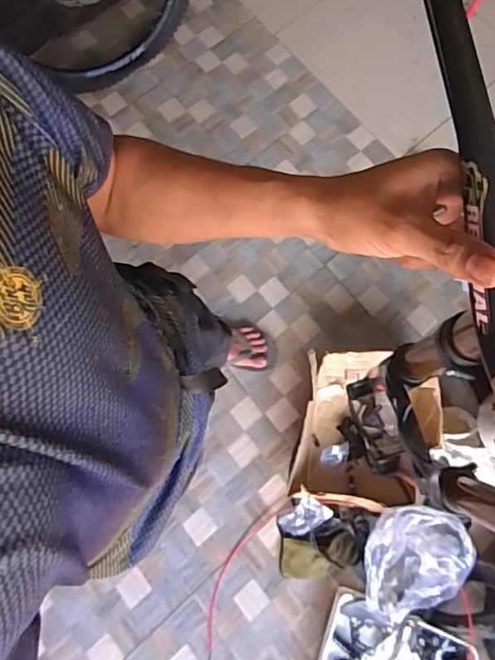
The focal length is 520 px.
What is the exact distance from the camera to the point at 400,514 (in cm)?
121.2

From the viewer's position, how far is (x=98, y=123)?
1.206 feet

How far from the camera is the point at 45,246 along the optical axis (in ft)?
0.907

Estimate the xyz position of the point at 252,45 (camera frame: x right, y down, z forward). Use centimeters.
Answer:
(1.5, -95.6, 157.6)

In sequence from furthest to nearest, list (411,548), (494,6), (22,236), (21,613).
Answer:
1. (494,6)
2. (411,548)
3. (21,613)
4. (22,236)

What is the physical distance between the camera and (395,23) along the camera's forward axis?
1599 millimetres

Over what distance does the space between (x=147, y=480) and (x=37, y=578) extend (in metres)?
0.155

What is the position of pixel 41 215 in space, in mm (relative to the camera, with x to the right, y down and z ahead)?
(-111, -64, 277)

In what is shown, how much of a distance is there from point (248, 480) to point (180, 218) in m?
1.152

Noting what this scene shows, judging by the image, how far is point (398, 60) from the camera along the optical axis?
1.659 metres

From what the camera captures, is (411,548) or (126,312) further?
(411,548)

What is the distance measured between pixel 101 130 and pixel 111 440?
22.2 centimetres

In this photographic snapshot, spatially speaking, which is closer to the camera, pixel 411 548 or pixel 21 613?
pixel 21 613

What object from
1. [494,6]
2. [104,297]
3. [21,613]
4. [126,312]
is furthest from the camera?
[494,6]

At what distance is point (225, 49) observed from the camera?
1583 millimetres

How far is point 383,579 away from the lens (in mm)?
1263

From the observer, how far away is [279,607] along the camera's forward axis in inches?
56.29

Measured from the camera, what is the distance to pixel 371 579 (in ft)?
4.144

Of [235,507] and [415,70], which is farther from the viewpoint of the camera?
[415,70]

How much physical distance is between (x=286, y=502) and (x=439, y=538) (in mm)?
376

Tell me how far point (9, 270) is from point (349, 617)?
1.377 meters

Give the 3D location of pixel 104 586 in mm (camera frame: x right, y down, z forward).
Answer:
(-345, 595, 1447)

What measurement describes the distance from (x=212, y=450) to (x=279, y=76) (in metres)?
1.149
